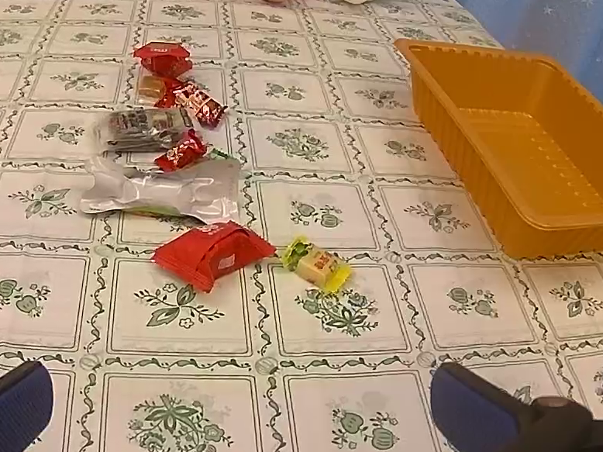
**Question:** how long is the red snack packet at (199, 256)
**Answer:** 5.8 cm

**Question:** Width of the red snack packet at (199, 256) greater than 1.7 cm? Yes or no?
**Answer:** yes

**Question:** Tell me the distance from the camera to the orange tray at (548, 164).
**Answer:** 53.7 cm

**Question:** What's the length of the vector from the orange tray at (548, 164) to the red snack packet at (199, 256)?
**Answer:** 39.3 cm

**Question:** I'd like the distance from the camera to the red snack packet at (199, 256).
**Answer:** 36.2 cm

